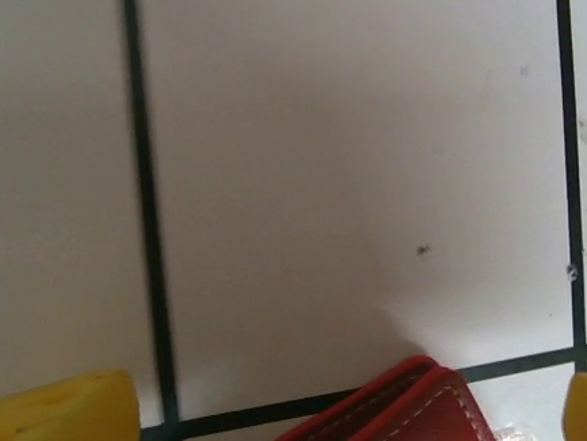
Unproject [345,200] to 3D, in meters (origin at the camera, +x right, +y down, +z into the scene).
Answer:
(0.011, -0.005, 0.117)

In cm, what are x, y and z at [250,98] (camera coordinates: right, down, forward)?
(-0.9, -2.5, 11.2)

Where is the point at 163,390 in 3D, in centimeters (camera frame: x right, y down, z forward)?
(-2.6, 3.5, 11.4)

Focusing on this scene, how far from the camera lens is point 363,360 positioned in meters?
0.121

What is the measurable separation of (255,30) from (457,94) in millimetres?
48

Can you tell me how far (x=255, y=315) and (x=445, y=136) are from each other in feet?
0.192

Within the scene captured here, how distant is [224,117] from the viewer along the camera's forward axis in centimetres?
11.2

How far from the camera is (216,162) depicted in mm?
112

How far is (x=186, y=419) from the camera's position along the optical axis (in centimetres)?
11.5

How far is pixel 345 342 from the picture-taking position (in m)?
0.120

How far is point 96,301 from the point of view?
0.361 feet

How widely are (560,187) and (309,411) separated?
80 mm

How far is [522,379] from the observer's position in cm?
12.9

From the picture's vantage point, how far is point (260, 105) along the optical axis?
0.113 m

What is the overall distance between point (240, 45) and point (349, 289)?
0.057 m

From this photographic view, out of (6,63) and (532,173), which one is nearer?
(6,63)

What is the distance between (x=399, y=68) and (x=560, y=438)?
101mm

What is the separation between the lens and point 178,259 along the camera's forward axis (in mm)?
112

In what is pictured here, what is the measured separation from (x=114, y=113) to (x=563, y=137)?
0.103m
